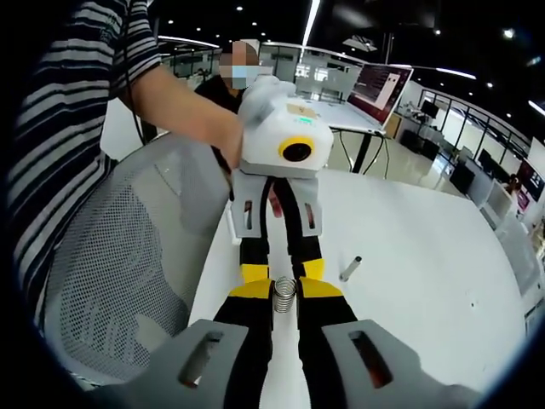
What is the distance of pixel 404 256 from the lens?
303 mm

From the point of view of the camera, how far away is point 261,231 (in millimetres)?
151

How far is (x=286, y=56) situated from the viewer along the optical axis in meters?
3.78

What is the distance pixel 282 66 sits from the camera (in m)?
3.94

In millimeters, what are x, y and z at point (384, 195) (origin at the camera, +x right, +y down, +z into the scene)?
(312, -17, 471)

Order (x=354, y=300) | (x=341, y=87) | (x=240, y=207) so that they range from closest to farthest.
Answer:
1. (x=240, y=207)
2. (x=354, y=300)
3. (x=341, y=87)

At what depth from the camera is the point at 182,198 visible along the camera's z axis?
0.27 metres

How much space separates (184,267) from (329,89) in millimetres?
5253

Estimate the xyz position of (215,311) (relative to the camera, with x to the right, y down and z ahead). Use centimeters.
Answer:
(-8.6, 15.0, 20.1)

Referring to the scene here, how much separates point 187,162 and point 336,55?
213.58 inches

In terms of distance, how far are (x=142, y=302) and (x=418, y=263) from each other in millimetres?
494

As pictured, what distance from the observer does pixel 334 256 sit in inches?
11.70

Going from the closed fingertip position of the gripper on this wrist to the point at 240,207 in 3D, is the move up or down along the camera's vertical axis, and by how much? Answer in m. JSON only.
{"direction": "up", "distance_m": 0.056}

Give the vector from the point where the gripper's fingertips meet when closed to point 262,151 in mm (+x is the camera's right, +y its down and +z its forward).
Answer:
(-17, -100, 10)

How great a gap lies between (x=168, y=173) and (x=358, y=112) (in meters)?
0.67

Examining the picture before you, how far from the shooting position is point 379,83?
0.48m

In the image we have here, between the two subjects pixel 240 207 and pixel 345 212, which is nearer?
pixel 240 207

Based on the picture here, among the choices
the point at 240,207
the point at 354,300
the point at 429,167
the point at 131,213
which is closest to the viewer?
the point at 240,207

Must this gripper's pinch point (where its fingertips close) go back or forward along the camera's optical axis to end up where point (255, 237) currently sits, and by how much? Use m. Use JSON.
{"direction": "forward", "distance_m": 0.022}

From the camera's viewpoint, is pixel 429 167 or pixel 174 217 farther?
pixel 429 167

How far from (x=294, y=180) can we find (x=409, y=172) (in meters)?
3.29

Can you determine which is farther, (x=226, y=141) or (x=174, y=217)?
(x=174, y=217)

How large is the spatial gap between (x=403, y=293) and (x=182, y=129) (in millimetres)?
443

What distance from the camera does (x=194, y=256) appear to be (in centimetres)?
27.0

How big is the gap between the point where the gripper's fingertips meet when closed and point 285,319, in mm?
127

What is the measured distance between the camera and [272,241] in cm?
31.0

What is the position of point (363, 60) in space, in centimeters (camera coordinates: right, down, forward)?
(238.7, -401.7, 352.8)
